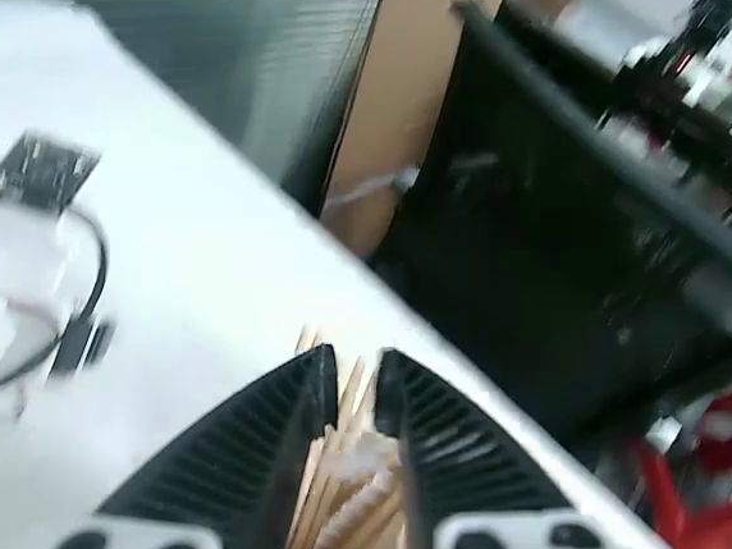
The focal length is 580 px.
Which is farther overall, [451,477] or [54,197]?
[54,197]

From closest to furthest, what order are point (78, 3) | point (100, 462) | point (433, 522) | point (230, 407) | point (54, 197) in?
1. point (433, 522)
2. point (230, 407)
3. point (54, 197)
4. point (100, 462)
5. point (78, 3)

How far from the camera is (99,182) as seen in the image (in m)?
0.48

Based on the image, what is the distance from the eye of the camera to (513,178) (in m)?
0.60

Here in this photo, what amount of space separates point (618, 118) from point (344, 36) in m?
0.56

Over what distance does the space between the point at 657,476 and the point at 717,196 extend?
0.53m

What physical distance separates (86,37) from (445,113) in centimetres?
39.3

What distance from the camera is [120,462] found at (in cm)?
34.1

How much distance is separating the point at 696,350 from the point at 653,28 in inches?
60.34

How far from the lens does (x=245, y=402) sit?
0.11 metres

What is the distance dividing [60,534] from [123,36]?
830 millimetres

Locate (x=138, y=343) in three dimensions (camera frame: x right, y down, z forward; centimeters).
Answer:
(-15.4, 4.7, 39.5)

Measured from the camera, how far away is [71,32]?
0.60 metres

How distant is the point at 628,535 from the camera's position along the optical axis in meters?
0.44

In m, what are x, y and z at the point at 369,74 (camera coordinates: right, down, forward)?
(0.006, -0.355, 1.025)

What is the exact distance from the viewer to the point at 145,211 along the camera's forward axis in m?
0.47

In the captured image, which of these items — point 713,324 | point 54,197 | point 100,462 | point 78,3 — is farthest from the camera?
point 78,3

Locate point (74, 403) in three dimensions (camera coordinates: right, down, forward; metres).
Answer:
(-0.176, 0.078, 0.353)

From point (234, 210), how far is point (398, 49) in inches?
25.51

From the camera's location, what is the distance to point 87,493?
32.4 centimetres

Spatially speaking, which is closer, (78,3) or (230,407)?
(230,407)

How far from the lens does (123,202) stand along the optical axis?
0.47 m

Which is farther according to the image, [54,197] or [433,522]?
[54,197]
